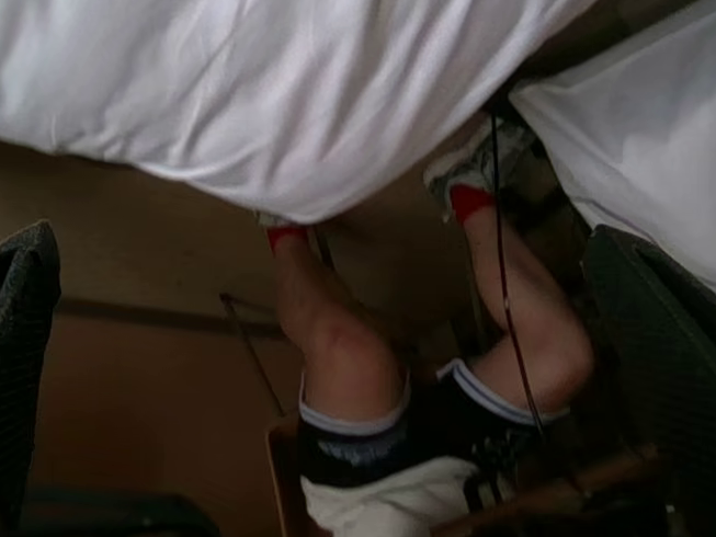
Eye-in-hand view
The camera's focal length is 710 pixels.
The z-distance from the camera to the spot at pixel (609, 489) is 0.892 m.
The distance from the camera to the spot at pixel (496, 148) is 1.452 m.
The depth of the spot at pixel (148, 48) is 0.368 m.
In the real scene, the spot at pixel (609, 489) and the spot at pixel (148, 48) are separated by 0.771 m, point to point.
